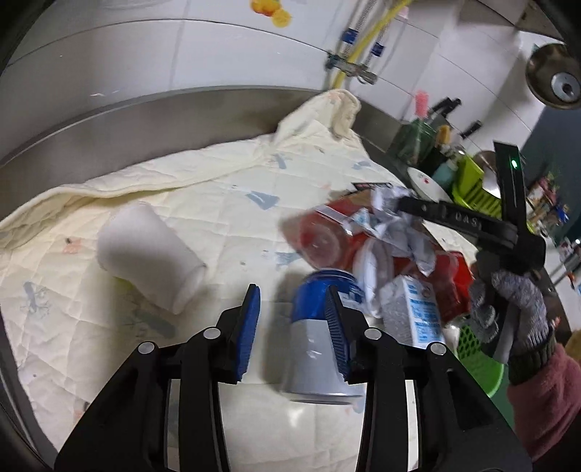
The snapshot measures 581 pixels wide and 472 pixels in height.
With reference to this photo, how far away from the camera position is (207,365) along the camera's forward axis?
0.061m

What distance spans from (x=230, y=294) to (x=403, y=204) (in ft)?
0.652

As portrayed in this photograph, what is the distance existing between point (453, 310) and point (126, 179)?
0.445 meters

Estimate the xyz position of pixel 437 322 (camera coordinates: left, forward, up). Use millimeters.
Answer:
(-168, 206, -102)

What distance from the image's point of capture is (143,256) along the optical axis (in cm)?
14.2

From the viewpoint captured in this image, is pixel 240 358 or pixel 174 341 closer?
pixel 240 358

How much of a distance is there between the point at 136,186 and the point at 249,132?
0.246 meters

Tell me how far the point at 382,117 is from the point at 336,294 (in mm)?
719

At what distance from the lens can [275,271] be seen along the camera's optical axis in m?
0.239

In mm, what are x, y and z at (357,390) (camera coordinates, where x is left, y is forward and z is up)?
(-45, 123, -108)

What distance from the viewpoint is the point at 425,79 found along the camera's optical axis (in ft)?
1.757

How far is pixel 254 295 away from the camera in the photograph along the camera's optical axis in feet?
0.376

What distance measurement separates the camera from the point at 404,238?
20.8cm

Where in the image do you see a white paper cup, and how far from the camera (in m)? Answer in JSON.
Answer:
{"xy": [149, 257], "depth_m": 0.143}

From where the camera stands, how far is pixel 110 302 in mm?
150

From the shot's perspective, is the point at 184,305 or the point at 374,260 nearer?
the point at 184,305

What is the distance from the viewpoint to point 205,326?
0.175 metres

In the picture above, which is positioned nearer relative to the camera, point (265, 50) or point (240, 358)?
point (240, 358)
